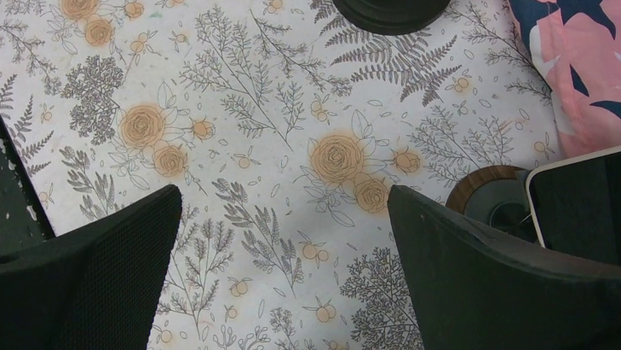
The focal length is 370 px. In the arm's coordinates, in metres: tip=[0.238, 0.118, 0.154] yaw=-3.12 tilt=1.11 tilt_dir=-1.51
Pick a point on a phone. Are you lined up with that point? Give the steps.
Phone: pixel (585, 189)
Spot straight below the gripper: (301, 215)
Offset right in the picture ≈ 0.153 m
Offset up in the picture ≈ 0.007 m
Picture right, in the arm's axes = (cos(yaw), sin(yaw)) = (cos(-3.12), sin(-3.12)) = (-1.000, -0.022)
Picture up, in the arm's axes = (-sin(yaw), cos(yaw)) = (0.022, -1.000)
Move = offset right * picture right + offset up * picture up = 0.153 * (-1.000, -0.022) + 0.007 * (0.022, -1.000) = (-0.153, -0.010) m
Goal = tip + move = (0.238, 0.118) + (-0.153, -0.010) = (0.085, 0.108) m
Distance to move = sqrt((-0.153)^2 + (-0.010)^2) = 0.153 m
Lined up (within 0.02 m)? 0.153 >= 0.02, so no
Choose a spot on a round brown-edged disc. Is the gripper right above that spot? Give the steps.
Round brown-edged disc: pixel (495, 172)
Spot straight below the gripper: (301, 215)
Offset right in the picture ≈ 0.151 m
Offset up in the picture ≈ 0.031 m
Picture right, in the arm's axes = (cos(yaw), sin(yaw)) = (cos(-3.12), sin(-3.12)) = (-1.000, -0.022)
Picture up, in the arm's axes = (-sin(yaw), cos(yaw)) = (0.022, -1.000)
Move = offset right * picture right + offset up * picture up = 0.151 * (-1.000, -0.022) + 0.031 * (0.022, -1.000) = (-0.150, -0.034) m
Goal = tip + move = (0.238, 0.118) + (-0.150, -0.034) = (0.088, 0.084) m
Distance to move = sqrt((-0.150)^2 + (-0.034)^2) = 0.154 m
Lined up (within 0.02 m)? 0.154 >= 0.02, so no
